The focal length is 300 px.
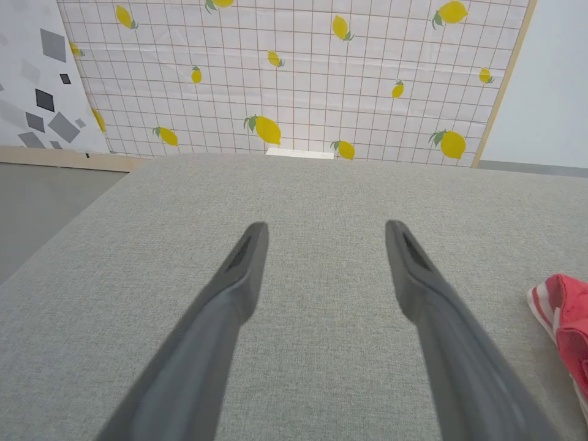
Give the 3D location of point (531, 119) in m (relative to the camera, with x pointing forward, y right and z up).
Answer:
(0.991, 0.859, 0.367)

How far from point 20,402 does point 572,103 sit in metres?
1.474

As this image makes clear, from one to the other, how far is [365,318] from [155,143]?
103.7 centimetres

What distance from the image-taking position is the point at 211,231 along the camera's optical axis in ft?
1.048

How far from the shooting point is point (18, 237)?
90.4 centimetres

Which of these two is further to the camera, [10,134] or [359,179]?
[10,134]

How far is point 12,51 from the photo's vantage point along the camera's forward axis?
35.62 inches

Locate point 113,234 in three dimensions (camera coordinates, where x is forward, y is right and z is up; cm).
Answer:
(32.9, -19.4, -1.5)

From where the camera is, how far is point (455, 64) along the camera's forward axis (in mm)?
773

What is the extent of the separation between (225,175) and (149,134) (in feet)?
2.509

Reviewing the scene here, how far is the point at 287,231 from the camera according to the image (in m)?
0.314

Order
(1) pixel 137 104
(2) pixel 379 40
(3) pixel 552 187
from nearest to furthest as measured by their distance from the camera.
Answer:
(3) pixel 552 187 < (2) pixel 379 40 < (1) pixel 137 104

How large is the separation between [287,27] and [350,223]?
2.280 ft

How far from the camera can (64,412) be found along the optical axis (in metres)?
0.192

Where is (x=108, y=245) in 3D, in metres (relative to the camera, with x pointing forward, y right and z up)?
(0.316, -0.191, -0.025)

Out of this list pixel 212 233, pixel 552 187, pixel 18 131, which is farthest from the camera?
pixel 18 131

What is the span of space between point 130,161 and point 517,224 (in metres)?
1.181

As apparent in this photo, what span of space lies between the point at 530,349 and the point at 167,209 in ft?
1.230

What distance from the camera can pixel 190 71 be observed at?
2.887 ft

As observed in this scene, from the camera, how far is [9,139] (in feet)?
3.706

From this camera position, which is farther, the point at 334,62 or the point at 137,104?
the point at 137,104

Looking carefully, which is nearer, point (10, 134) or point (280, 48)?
point (280, 48)

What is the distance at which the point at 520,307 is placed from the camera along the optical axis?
0.766 feet
